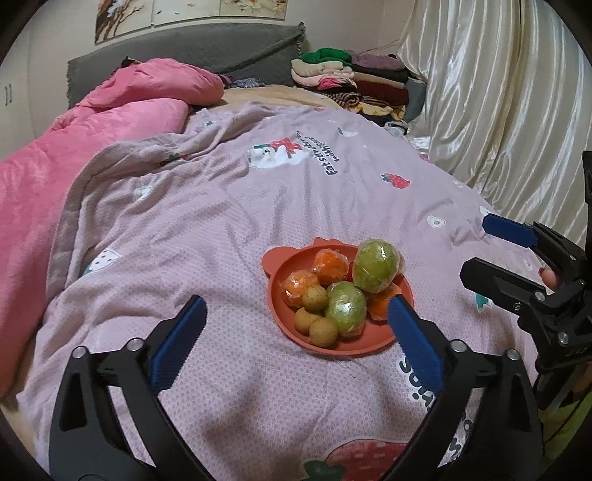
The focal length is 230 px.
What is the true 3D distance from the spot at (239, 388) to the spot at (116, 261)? 18.5 cm
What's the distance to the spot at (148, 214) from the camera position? 26.8 cm
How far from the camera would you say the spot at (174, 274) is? 20.9 cm
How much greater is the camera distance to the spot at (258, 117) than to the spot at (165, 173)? 30.5 cm
